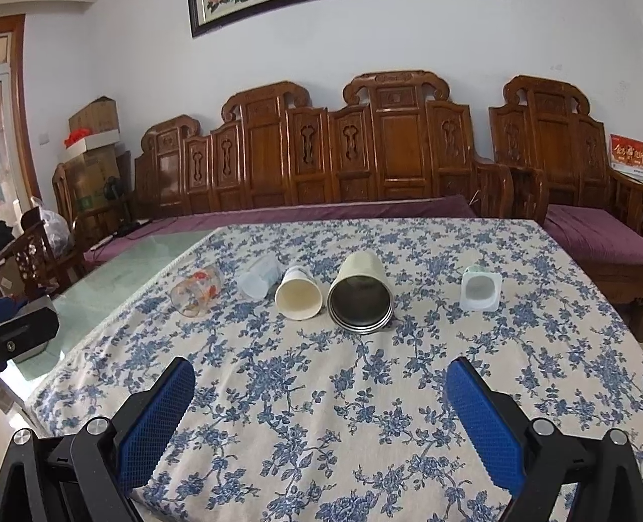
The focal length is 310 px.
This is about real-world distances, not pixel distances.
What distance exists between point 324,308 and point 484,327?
0.828 ft

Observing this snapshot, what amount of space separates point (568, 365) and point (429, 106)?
1.348 metres

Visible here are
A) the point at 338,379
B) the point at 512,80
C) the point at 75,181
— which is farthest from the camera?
the point at 75,181

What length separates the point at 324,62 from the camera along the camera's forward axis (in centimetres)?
137.9

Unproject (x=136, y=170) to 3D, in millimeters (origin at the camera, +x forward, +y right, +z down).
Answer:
(1869, -1318, -663)

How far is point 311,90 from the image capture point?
1460mm

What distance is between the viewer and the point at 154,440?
0.240 feet

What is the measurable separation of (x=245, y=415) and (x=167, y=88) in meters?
2.091

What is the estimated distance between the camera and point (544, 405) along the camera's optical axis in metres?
0.252

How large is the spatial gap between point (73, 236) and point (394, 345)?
6.494 feet

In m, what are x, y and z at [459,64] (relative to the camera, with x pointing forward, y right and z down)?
(1.198, 0.680, -0.983)

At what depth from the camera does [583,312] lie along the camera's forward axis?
1.214ft

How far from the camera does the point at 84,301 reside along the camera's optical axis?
646mm

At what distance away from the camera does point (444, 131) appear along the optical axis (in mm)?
1304

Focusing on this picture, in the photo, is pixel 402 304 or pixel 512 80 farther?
pixel 512 80

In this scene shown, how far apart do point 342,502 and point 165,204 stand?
2030 mm

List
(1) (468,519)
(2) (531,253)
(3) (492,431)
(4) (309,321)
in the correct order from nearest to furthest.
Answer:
(3) (492,431), (1) (468,519), (4) (309,321), (2) (531,253)

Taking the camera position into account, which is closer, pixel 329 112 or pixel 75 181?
pixel 329 112

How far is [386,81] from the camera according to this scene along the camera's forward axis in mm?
1309

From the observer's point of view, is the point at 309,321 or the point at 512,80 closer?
the point at 309,321

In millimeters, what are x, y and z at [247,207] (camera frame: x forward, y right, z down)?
(1666, -409, -300)

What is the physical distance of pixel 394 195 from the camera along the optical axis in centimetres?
143.6

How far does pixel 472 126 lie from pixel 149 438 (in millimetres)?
1628
